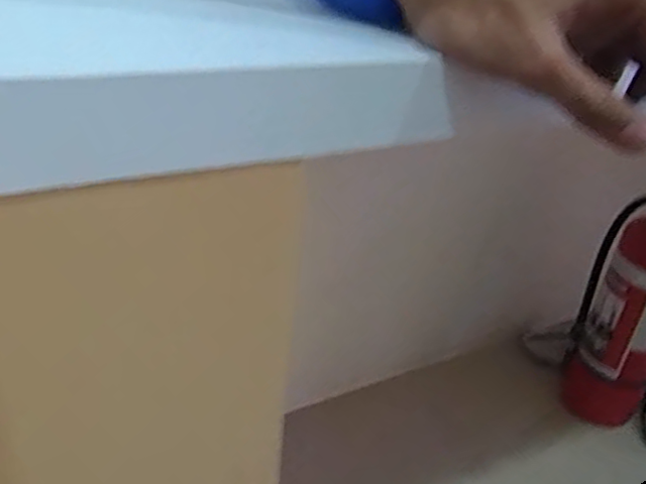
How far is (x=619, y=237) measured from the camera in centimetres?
106.1

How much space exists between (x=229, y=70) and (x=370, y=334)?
94.3 centimetres

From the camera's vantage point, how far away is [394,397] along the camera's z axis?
3.806 feet

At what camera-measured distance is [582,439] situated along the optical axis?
1091 millimetres

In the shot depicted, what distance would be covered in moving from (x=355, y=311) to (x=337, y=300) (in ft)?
0.164

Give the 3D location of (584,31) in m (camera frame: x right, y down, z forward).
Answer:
(0.119, -0.096, 0.277)

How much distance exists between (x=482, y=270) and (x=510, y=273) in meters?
0.047

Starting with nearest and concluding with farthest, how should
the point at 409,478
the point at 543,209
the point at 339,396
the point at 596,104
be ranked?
the point at 596,104 < the point at 543,209 < the point at 409,478 < the point at 339,396

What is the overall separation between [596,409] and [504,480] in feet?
0.777

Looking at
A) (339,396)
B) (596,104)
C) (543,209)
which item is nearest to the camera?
(596,104)

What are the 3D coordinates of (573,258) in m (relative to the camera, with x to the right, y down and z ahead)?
(0.381, 0.025, 0.923)

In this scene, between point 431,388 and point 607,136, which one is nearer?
point 607,136

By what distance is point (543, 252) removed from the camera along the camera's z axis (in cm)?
95.4

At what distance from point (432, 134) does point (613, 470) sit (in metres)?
0.970

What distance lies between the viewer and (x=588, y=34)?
0.279 metres

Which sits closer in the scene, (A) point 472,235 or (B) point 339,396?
(A) point 472,235

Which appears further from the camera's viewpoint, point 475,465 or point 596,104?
point 475,465

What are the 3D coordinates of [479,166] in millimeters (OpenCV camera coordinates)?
(245, -117, 950)

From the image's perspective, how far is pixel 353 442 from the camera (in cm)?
105.5

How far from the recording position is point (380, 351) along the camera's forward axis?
1.148 m

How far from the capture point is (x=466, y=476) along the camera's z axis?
1.050 meters

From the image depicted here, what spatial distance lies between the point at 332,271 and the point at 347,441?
29.3 cm

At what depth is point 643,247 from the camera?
102.3cm
